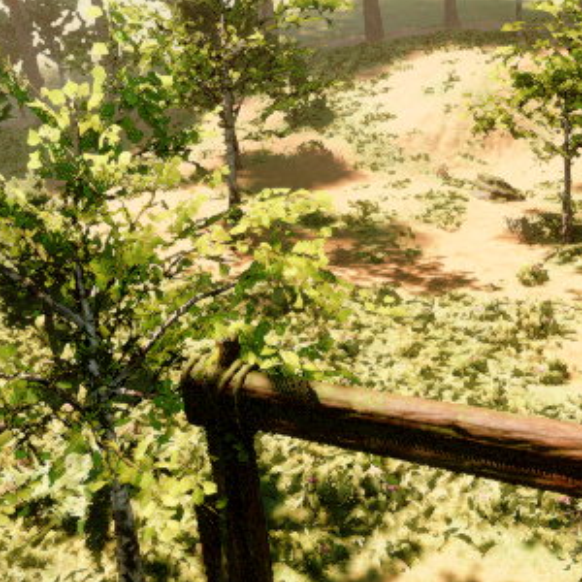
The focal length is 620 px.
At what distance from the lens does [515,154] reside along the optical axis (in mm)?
23601

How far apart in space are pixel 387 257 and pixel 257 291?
12.9 ft

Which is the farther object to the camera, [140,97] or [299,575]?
[299,575]

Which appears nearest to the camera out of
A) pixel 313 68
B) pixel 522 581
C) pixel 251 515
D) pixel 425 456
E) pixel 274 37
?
pixel 425 456

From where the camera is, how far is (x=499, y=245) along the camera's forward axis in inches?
632

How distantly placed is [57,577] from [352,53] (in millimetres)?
29646

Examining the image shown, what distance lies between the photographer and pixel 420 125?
24309mm

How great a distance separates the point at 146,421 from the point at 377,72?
23.5m

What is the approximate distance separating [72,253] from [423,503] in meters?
5.20

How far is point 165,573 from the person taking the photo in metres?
7.17

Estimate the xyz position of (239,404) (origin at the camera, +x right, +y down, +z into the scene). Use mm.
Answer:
(-329, 730, 4332)

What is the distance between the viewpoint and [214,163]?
24249 mm

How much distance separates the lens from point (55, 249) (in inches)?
191

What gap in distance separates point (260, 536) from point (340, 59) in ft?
98.8

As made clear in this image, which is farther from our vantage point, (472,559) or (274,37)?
(274,37)

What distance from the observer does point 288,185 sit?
2143 centimetres

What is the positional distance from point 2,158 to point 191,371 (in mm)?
28307

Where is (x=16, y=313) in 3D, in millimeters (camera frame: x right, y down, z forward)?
(-4222, 265, 10032)

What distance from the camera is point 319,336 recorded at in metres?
11.9

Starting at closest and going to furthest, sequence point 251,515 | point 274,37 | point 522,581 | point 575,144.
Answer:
point 251,515
point 522,581
point 575,144
point 274,37

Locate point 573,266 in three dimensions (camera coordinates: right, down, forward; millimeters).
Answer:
(6711, -638, 14330)

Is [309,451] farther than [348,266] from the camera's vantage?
No

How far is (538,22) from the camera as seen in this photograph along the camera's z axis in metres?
33.3
